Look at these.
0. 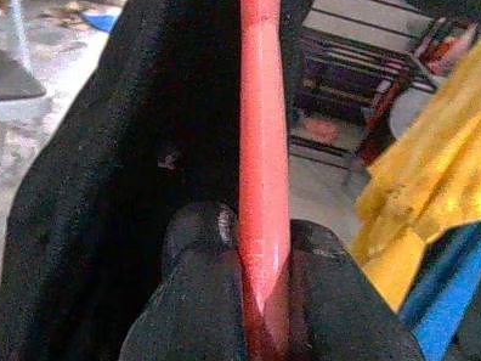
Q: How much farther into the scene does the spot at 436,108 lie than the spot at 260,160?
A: about 654 mm
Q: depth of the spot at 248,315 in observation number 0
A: about 73 mm
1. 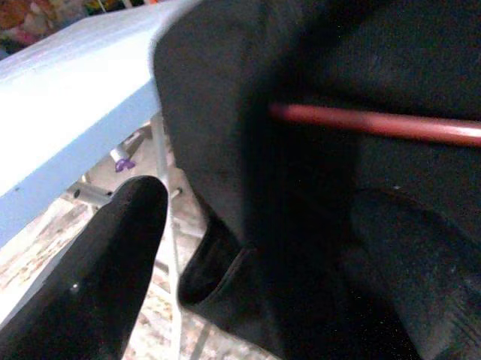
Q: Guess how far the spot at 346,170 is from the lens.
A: about 110 mm
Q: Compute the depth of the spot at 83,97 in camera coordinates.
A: about 402 mm
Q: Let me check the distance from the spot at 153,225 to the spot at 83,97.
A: about 390 mm
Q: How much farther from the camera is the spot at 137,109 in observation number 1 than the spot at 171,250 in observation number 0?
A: 287 mm
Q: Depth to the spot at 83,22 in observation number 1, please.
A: about 898 mm
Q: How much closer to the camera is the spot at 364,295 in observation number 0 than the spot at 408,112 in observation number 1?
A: 31 mm
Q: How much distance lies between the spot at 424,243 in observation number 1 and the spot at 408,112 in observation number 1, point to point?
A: about 48 mm
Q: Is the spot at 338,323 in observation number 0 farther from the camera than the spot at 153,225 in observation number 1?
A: no
